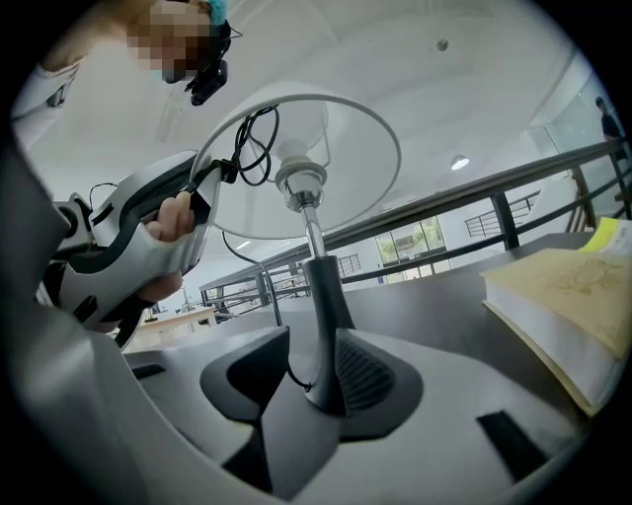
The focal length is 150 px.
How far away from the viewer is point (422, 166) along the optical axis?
432.7 centimetres

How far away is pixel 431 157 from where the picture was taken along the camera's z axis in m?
3.84

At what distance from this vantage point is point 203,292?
1.80 m
